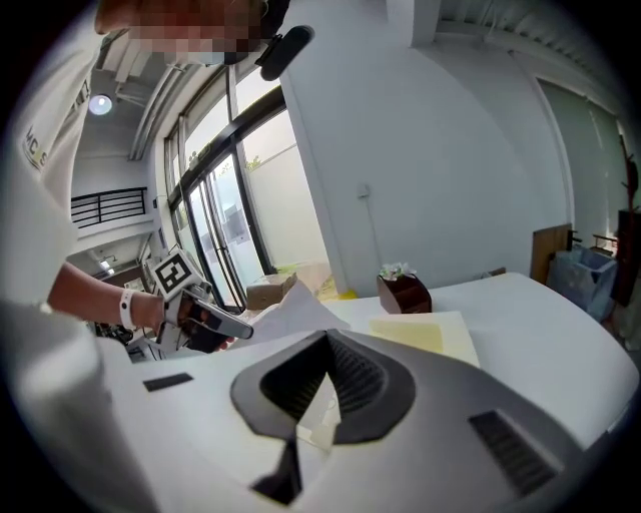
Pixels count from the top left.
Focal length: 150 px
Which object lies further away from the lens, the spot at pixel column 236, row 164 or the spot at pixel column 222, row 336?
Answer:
The spot at pixel column 236, row 164
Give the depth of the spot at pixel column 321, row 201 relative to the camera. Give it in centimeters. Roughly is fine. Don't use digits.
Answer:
One hundred five centimetres
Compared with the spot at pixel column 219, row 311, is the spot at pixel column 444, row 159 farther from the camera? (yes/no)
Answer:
Yes
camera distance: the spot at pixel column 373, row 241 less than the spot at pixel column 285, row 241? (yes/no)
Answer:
Yes
